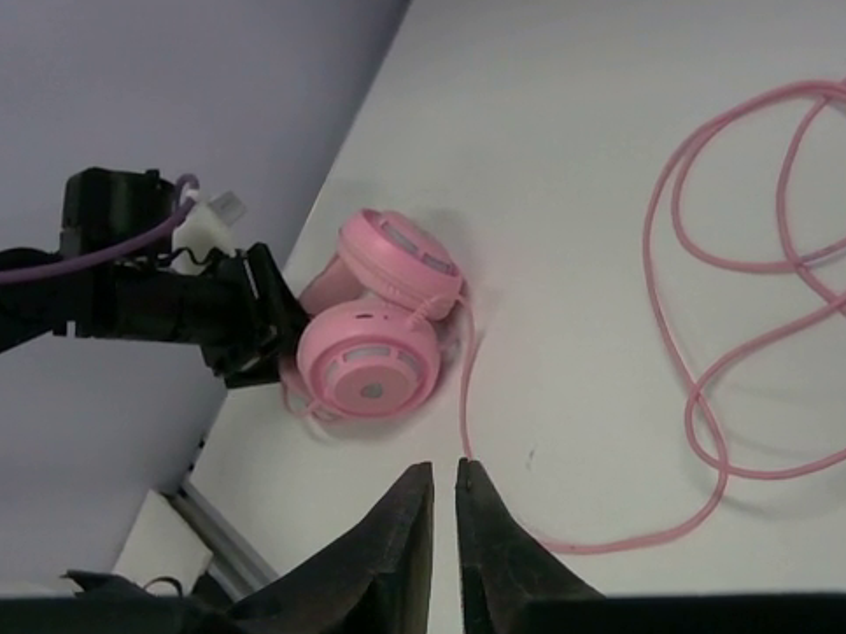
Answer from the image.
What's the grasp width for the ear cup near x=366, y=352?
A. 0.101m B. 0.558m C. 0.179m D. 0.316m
A
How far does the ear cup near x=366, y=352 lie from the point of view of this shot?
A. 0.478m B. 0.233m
A
